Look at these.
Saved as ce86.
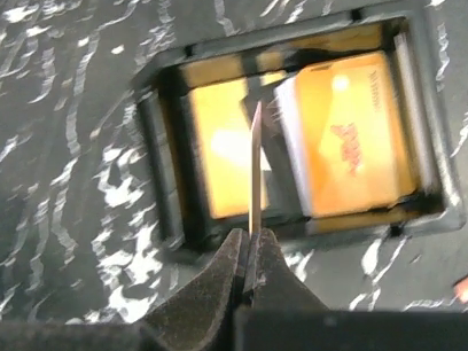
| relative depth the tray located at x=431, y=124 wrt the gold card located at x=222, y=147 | -3 inches |
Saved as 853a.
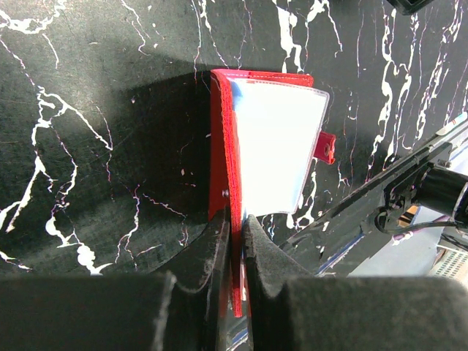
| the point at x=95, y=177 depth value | 6 inches |
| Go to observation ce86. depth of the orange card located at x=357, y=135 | 12 inches |
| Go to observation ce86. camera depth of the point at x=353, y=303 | 13 inches |
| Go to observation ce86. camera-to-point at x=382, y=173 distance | 12 inches |
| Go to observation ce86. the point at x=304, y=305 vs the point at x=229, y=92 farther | the point at x=229, y=92 |
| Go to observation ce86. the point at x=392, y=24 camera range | 10 inches |
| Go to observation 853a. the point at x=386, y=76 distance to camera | 12 inches |
